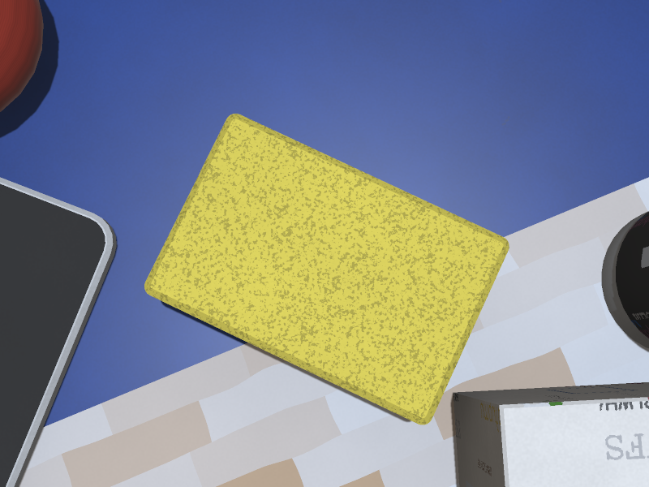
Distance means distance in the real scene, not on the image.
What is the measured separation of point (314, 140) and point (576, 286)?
9.6 cm

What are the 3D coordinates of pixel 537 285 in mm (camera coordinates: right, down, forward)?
(67, 13, 297)

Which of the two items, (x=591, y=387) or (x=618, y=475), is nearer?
(x=618, y=475)

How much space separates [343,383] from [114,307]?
0.086m

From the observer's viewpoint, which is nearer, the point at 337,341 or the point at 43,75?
the point at 337,341

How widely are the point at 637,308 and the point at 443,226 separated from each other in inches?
2.48

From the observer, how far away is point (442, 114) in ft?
0.999

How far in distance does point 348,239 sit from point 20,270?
0.347ft

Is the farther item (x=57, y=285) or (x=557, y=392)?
(x=57, y=285)

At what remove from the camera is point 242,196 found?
10.21 inches

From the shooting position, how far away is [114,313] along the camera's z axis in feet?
0.975

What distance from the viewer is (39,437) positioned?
0.292 metres

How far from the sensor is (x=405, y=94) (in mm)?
305

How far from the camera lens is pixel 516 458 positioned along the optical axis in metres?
0.212

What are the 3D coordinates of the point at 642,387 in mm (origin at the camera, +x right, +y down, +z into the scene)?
(88, 40, 260)

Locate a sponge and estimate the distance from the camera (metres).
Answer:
[328,268], 0.257 metres

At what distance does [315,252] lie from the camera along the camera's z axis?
0.845 feet

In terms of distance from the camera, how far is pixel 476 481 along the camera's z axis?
254mm
